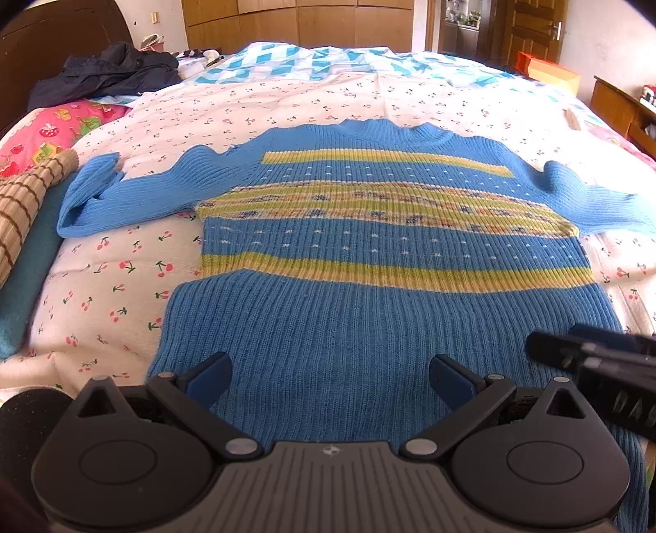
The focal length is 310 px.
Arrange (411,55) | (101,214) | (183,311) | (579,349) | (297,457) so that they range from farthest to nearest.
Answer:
1. (411,55)
2. (101,214)
3. (183,311)
4. (579,349)
5. (297,457)

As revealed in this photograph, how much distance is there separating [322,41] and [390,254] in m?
2.289

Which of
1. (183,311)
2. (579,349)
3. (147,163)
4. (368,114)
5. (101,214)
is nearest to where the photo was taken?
(579,349)

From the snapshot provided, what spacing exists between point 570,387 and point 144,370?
213 millimetres

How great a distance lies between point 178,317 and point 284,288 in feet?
0.219

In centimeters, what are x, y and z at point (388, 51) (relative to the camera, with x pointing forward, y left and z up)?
(89.5, -21.7, 87.5)

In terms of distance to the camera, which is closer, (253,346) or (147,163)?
(253,346)

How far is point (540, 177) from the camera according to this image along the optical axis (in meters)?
0.288

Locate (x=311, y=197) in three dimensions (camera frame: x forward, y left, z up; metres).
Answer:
(0.251, 0.016, 0.073)

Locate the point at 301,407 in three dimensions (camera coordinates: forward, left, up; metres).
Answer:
(0.145, 0.015, -0.063)

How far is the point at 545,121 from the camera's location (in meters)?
0.423

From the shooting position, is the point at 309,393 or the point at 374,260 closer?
the point at 309,393

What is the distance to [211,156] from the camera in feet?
0.932

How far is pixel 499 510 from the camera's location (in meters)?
0.036

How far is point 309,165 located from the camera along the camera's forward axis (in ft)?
0.948

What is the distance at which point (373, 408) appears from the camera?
144mm

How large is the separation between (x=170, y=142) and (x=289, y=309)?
1.164ft

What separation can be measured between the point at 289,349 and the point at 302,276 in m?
0.056

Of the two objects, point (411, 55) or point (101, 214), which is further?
point (411, 55)

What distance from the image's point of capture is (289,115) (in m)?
0.406

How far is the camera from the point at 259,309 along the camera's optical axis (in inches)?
6.81

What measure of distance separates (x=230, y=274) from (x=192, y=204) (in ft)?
0.328

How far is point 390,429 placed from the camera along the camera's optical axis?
0.138m
